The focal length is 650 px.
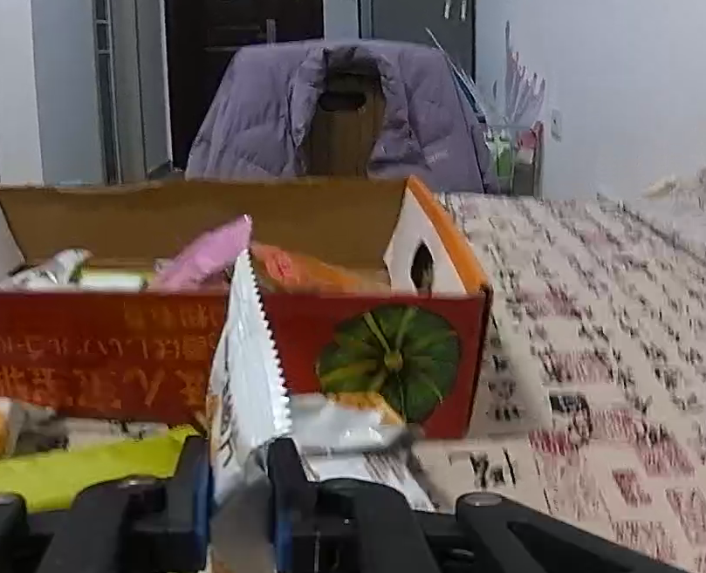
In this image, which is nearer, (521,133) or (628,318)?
(628,318)

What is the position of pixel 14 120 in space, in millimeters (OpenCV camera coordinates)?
(-1470, -752, 2529)

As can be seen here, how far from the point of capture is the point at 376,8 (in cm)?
291.0

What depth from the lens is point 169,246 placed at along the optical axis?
1.542 ft

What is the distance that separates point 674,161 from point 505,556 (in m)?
1.319

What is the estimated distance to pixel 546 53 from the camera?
193.8 cm

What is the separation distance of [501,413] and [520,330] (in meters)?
0.101

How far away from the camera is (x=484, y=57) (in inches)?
109.64

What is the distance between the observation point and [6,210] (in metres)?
0.452

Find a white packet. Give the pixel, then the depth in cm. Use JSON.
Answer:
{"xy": [240, 404], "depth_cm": 11.5}

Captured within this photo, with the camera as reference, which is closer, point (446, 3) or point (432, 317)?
point (432, 317)

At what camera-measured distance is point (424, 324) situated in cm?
25.5

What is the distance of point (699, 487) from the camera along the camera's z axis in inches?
9.62

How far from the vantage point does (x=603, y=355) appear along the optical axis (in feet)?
1.186

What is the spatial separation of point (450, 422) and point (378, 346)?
50mm

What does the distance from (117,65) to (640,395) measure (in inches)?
155.60

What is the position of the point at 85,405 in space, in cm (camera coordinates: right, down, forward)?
(-11.6, 5.2, 26.4)

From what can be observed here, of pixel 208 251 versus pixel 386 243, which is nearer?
pixel 208 251
